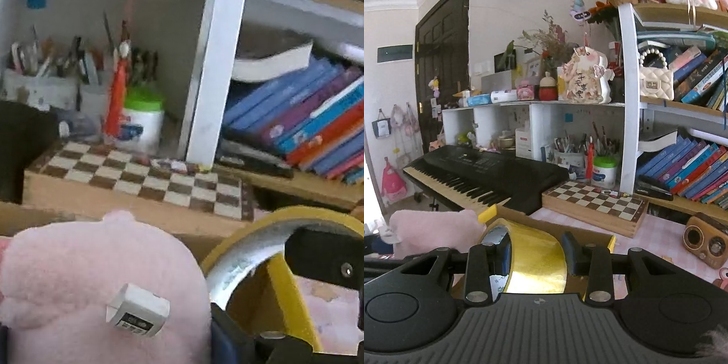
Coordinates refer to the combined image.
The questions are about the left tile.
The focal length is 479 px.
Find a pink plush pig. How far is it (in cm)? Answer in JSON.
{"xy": [103, 327], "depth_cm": 11.4}
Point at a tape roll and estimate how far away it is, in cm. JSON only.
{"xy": [244, 257], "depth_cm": 17.7}
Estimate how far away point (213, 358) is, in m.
0.119
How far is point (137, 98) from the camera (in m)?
0.750
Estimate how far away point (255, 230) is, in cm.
17.4
